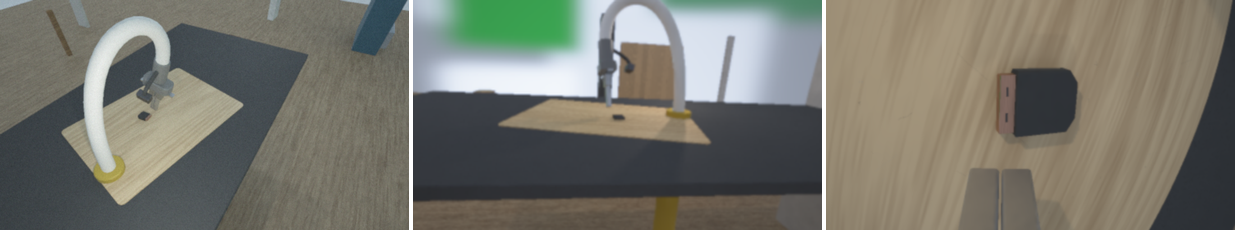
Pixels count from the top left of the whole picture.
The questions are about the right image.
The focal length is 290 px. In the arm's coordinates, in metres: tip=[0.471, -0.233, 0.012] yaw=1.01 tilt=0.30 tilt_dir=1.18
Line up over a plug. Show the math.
Plug: pixel (1035, 101)
Where the gripper would land: (983, 149)
Gap right in the picture ≈ 0.026 m
Gap up in the picture ≈ 0.030 m
Picture right, in the arm's axes = (cos(yaw), sin(yaw)) = (cos(1.01), sin(1.01)) = (0.532, 0.847)
Picture up, in the arm's axes = (-sin(yaw), cos(yaw)) = (-0.847, 0.532)
Move = gap right * picture right + gap up * picture up = 0.026 * (0.532, 0.847) + 0.030 * (-0.847, 0.532) = (-0.012, 0.038) m
Goal = tip + move = (0.471, -0.233) + (-0.012, 0.038) = (0.459, -0.195) m
Distance to move = sqrt((-0.012)^2 + 0.038^2) = 0.040 m
Lined up to begin with (within 0.02 m)? 0.040 >= 0.02, so no
